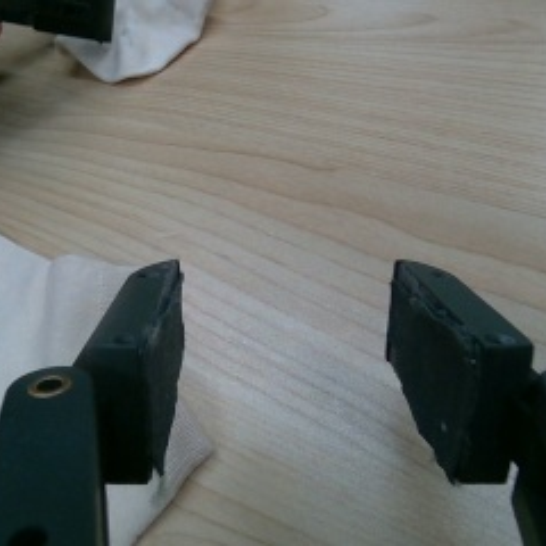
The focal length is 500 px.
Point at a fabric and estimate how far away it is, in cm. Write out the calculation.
Position in the image: (158, 26)
Endpoints: (58, 40), (194, 40)
Size in pixels = 194 - 58 = 136 px
Real size ≈ 6.9 cm
Depth = focal length * real size / size in pixels = 500 * 6.9 / 136 = 25.4 cm
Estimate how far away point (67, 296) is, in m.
0.168
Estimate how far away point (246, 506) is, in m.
0.121
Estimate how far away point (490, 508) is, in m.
0.109
